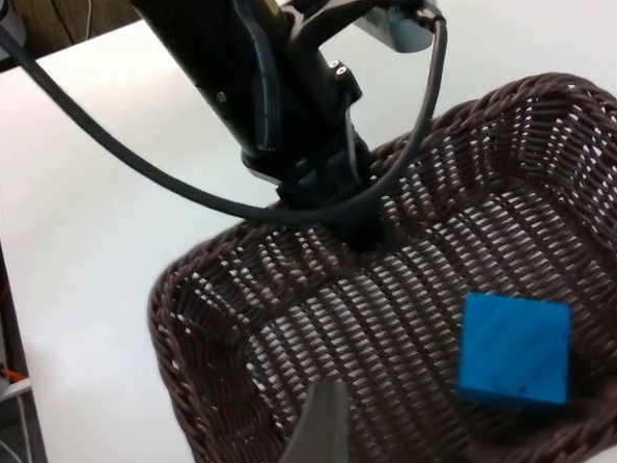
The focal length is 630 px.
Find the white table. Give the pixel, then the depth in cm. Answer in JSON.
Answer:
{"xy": [94, 193], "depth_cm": 61.0}

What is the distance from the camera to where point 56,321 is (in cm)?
54.7

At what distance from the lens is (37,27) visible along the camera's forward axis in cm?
179.7

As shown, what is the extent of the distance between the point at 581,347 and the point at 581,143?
141mm

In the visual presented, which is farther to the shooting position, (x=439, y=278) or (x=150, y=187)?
(x=150, y=187)

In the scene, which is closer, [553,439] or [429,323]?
[553,439]

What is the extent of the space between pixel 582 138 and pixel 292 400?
270mm

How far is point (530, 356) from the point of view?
1.295 ft

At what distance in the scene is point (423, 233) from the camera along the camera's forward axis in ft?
1.645

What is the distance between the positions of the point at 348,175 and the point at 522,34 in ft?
1.353

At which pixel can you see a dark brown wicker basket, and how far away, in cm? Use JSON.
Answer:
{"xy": [229, 329], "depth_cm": 46.6}

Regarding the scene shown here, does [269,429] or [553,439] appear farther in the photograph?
[269,429]

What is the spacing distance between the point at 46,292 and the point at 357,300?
28.2 cm

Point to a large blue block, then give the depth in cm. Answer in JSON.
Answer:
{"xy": [515, 349], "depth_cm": 39.8}

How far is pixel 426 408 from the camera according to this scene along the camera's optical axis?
441 millimetres

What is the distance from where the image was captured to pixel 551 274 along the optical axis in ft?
1.534

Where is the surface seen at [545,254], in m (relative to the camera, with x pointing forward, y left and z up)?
(0.474, -0.176, -0.018)

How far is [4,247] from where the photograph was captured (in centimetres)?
58.7

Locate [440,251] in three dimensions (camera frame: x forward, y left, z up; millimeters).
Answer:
(491, -102, -16)

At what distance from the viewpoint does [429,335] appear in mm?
461
